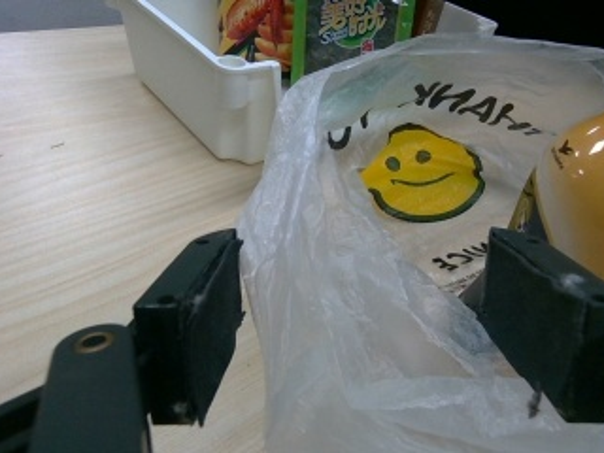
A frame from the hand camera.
As far as I can tell, the point at (219,416) is 173 millimeters from the camera.
From the viewpoint of this photo, the point at (40,74) is 355 millimeters away.
As far as I can tell, the point at (431,133) is 299 millimeters from the camera.
Looking through the camera, the point at (148,221) is about 248 millimeters away.
The distance between the lens and the point at (336,136) is 238 millimeters.
Between the point at (148,221) and the point at (40,74), the distance is 207 millimeters.
A string stretched from the point at (431,133) to the point at (219,416) would measure 235 millimeters.
In this image, the depth of the point at (503,99) is roughly 270 millimeters.
